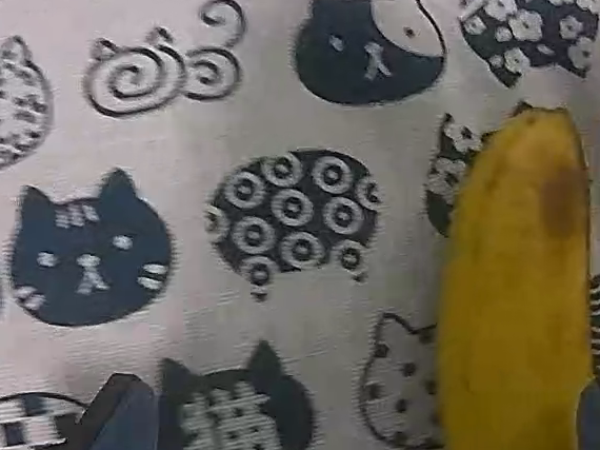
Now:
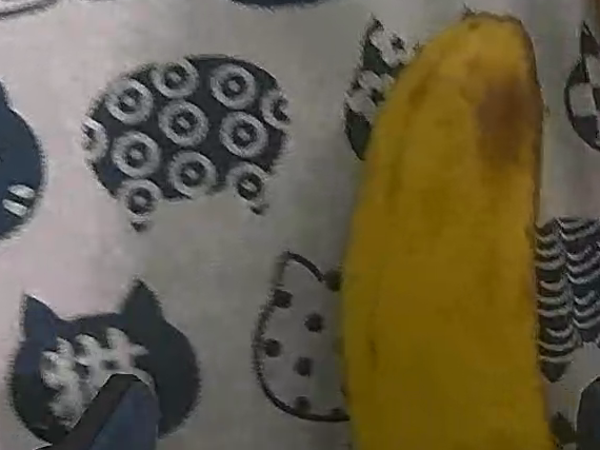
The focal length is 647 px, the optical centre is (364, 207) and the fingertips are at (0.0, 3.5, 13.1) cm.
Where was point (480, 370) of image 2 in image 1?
[546, 401]
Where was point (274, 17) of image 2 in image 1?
[362, 114]
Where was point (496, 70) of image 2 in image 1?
[551, 156]
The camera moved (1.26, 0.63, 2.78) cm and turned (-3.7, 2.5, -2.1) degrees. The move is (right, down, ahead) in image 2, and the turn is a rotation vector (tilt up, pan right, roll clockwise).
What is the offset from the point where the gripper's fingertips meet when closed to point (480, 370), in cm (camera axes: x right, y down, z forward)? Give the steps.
In image 1: (546, 401)
Lens distortion: too large to triangulate
Depth by eye ≈ 10.2 cm
Right of the camera = (x − centre x) × depth ÷ focal length = (480 − 364) × 10.2 ÷ 647 = 1.8 cm
Down from the camera = (y − centre y) × depth ÷ focal length = (370 − 207) × 10.2 ÷ 647 = 2.6 cm
From the fingertips = (right, down, depth) − fingertips = (1.8, 2.6, 10.2) − (0.0, 3.5, 13.1) = (1.8, -0.9, -2.9) cm
Between the fingers? maybe
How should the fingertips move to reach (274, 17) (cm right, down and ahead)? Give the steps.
In image 1: (362, 114)
Lens distortion: small
With the camera's turn undone = (362, 114) rotated by (3.7, -2.5, 2.1) degrees = (338, 70)
Shift in x = 338 − 274 = 64 px
Pixels from centre = 338 − 364 = -26 px
Depth = (focal length × move right − pixels from centre × move ahead) ÷ shift = (647 × 1.26 − (-26) × 2.78) ÷ 64 = (815.22 − (-72.28)) ÷ 64 = 887.5 ÷ 64 = 13.9 cm
Right of the camera = (x − centre x) × depth ÷ focal length = (274 − 364) × 13.9 ÷ 647 = -1.9 cm
Down from the camera = (y − centre y) × depth ÷ focal length = (17 − 207) × 13.9 ÷ 647 = -4.1 cm
From the fingertips = (right, down, depth) − fingertips = (-1.9, -4.1, 13.9) − (0.0, 3.5, 13.1) = (-1.9, -7.6, 0.8) cm
Between the fingers? no
